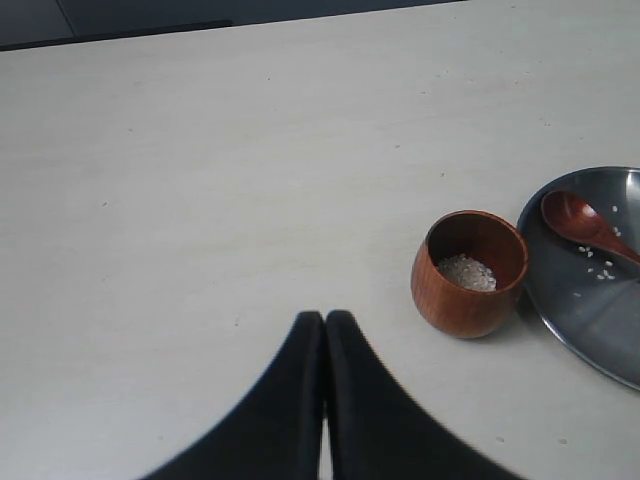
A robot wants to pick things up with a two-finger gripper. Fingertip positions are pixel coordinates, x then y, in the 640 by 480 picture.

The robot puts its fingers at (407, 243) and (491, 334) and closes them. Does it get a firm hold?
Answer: Yes

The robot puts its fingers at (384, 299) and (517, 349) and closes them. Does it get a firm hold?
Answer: No

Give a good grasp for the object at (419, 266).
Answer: [[409, 249], [533, 301]]

